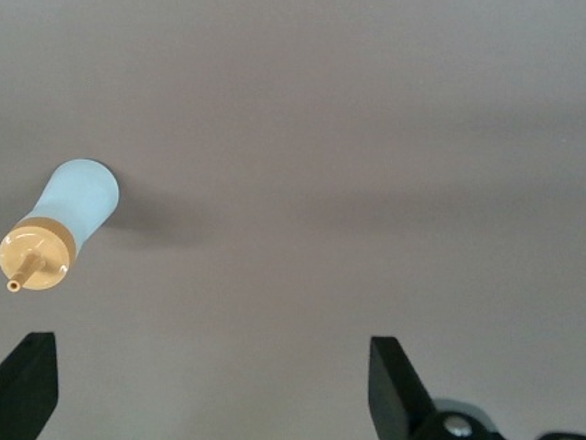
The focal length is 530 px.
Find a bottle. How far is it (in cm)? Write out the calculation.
Position in the image: (39, 250)
Edge pixels: (32, 209), (80, 246)
Apparent size = √((80 - 32)² + (246 - 209)²) = 61 px
Physical size ≈ 4.9 cm
Distance = focal length · physical size / apparent size = 530 · 4.9 / 61 = 42.6 cm
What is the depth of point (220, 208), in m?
0.55
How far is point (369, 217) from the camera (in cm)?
55.8
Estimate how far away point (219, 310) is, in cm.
58.4
